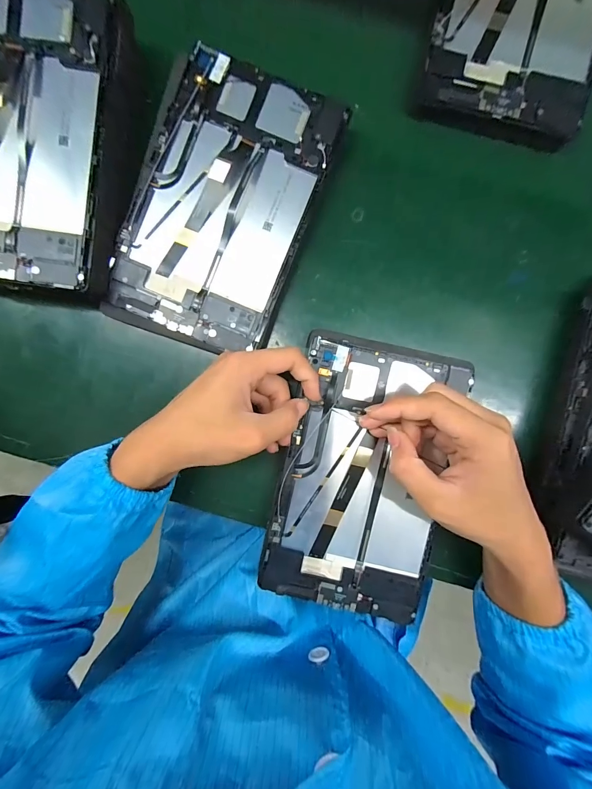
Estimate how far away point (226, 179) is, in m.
0.288
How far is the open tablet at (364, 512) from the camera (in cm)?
30.5
